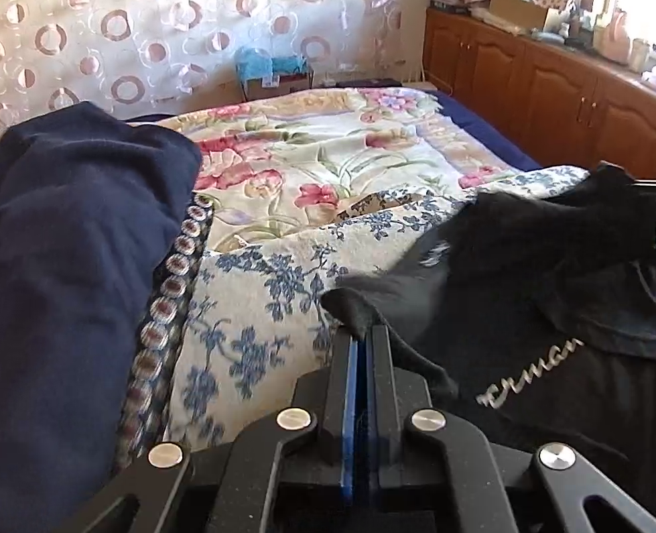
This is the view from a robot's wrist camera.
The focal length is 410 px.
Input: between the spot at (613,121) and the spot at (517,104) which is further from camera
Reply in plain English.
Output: Depth comparison of the spot at (613,121) and the spot at (517,104): the farther is the spot at (517,104).
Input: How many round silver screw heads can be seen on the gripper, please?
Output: Four screw heads.
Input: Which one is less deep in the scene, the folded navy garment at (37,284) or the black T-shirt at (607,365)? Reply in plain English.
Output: Between the folded navy garment at (37,284) and the black T-shirt at (607,365), the one closer to the camera is the folded navy garment.
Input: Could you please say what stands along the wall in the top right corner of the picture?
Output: It is a row of brown wooden cabinets with items on top.
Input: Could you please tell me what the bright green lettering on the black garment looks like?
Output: The lettering is silvery white, not green.
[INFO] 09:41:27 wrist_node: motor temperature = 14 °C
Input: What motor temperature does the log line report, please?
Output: 14 °C
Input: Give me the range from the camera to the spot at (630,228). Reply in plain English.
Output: The camera is separated from the spot at (630,228) by 27.0 cm.
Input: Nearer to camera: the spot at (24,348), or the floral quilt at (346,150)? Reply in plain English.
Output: Between the floral quilt at (346,150) and the spot at (24,348), the nearer to the camera turns out to be the spot at (24,348).
